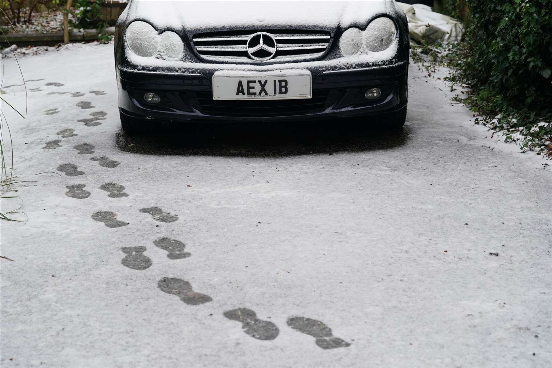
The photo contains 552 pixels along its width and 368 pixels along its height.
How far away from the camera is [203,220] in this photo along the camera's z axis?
298 centimetres

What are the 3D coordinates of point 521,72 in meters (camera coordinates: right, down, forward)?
(1.65, -0.75, 4.43)

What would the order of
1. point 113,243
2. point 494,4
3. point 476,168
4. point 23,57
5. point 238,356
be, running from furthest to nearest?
point 23,57 → point 494,4 → point 476,168 → point 113,243 → point 238,356

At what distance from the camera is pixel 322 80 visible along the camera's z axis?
3771mm

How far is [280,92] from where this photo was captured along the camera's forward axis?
12.3ft

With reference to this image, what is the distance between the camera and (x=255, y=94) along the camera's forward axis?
3740 mm

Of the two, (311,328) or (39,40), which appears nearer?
(311,328)

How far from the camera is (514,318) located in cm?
218

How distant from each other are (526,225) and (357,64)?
4.57 ft

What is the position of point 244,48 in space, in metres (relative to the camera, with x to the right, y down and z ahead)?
(-0.18, -0.79, 3.84)

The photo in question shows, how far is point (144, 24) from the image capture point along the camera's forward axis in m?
3.97

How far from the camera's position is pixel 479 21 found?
17.0 ft

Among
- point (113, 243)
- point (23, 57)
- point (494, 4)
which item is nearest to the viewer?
point (113, 243)

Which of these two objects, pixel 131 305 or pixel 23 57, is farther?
pixel 23 57

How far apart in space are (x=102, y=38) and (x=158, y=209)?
656cm

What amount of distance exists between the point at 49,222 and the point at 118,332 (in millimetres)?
1051

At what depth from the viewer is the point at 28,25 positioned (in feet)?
32.0

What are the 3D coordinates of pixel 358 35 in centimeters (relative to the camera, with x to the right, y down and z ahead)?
(48, -87, 390)

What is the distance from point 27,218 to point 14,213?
0.11 m

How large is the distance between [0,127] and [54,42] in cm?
542

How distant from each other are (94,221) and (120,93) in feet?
4.34

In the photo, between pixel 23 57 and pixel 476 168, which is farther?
pixel 23 57

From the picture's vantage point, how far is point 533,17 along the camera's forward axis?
13.4 feet
